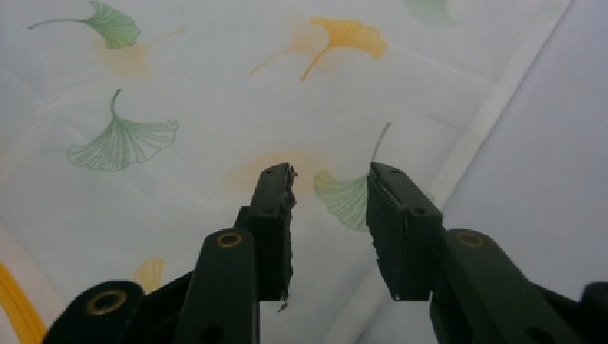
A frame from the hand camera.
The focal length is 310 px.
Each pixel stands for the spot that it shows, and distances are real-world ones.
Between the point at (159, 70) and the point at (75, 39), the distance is 3 inches.
